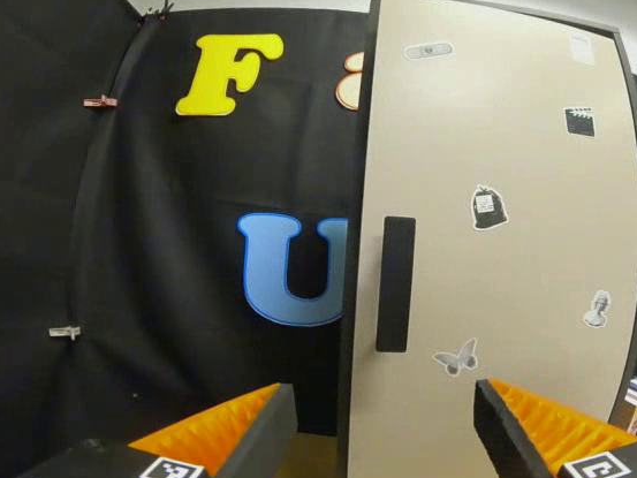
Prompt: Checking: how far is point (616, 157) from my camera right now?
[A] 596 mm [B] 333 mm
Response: B

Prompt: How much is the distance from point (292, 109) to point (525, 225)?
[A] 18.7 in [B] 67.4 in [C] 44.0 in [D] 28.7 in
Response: D

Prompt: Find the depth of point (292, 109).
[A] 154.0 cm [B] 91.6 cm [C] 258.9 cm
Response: B

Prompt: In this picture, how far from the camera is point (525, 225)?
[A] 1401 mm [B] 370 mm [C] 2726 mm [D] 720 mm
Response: B

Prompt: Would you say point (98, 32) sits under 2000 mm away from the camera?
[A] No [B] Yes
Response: B

